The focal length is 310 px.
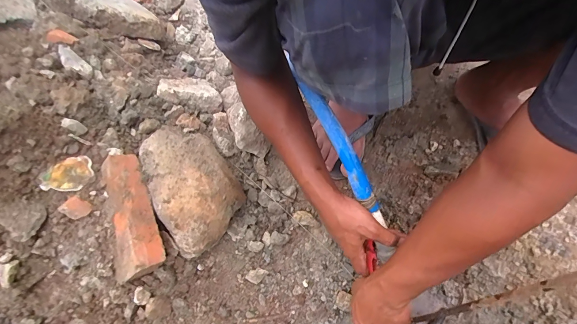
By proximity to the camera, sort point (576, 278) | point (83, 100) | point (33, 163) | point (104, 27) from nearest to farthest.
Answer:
point (576, 278), point (33, 163), point (83, 100), point (104, 27)

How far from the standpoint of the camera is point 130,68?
61.2 cm

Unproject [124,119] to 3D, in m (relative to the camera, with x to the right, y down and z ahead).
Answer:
(-0.286, -0.074, 0.535)

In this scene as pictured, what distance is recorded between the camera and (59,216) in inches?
18.41

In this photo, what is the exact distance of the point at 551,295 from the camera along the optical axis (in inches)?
18.78

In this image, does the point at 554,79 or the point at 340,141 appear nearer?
the point at 554,79

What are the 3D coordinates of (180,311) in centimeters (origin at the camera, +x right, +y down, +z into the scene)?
(-17.7, 24.6, 50.3)

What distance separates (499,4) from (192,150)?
0.501m

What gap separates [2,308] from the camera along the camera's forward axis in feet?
1.505

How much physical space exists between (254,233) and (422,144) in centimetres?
36.3

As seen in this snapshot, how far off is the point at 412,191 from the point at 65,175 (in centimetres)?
57.9

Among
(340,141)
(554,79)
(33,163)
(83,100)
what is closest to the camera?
(554,79)

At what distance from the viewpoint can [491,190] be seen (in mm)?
303

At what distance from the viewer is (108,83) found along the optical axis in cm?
56.3

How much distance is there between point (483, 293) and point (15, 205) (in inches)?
29.40

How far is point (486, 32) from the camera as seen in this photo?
1.488ft

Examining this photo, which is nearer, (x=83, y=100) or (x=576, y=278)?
(x=576, y=278)

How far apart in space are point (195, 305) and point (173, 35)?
0.629 metres

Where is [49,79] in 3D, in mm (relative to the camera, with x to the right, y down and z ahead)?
(-395, -136, 508)

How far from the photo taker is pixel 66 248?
468mm

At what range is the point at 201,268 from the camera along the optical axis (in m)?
0.527

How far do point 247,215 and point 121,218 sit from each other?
0.206 meters

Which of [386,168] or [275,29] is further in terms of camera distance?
[386,168]
